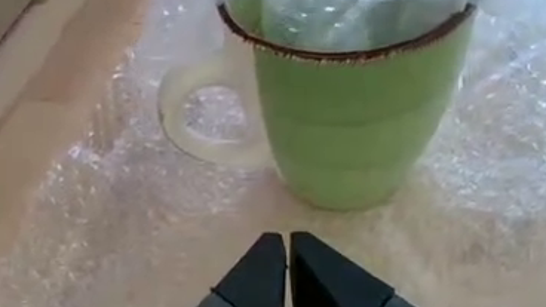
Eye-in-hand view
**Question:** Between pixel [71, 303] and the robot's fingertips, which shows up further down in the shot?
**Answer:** In the shot, pixel [71, 303] appears further down.

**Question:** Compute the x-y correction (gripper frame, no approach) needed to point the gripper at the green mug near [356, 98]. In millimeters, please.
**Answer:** Shift 31 mm right and 25 mm up.

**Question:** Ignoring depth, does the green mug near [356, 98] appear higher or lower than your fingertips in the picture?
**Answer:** The green mug near [356, 98] is higher in the picture.

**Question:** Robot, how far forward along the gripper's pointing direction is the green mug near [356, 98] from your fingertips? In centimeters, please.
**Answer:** 5.5 cm forward.

